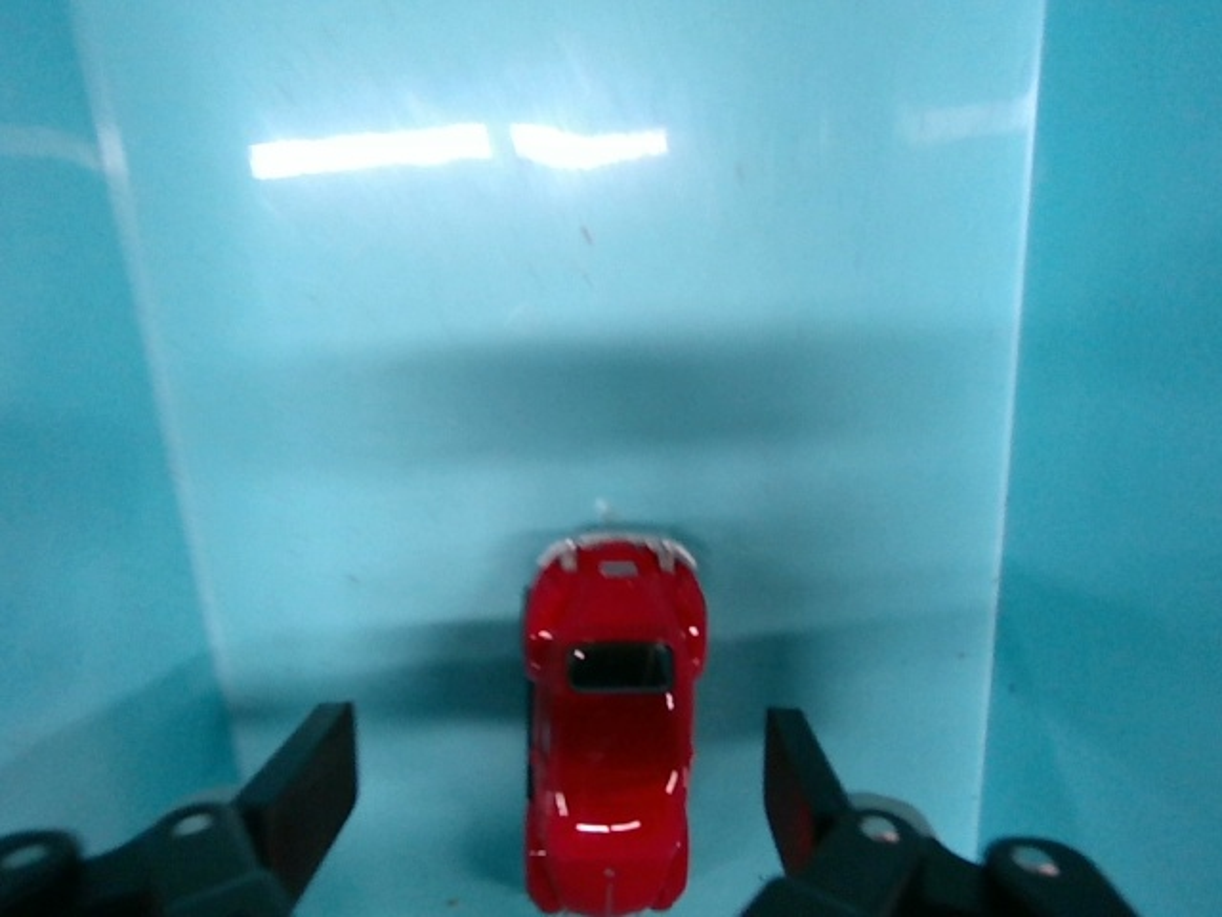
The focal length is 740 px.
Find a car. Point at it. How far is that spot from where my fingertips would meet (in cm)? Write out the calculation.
Where the fingertips would meet: at (567, 730), depth ≈ 16.4 cm
Car: at (613, 619), depth ≈ 16.7 cm
Forward = object depth - fingertip depth = 16.7 - 16.4 = 0.3 cm
Right of the fingertips ≈ 1.0 cm
Down from the fingertips ≈ -2.4 cm
Total distance = √(forward² + right² + down²) = √(0.3² + 1.0² + (-2.4)²) = 2.6 cm
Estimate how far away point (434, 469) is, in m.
0.190
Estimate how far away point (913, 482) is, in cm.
19.8
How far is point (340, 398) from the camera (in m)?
0.185
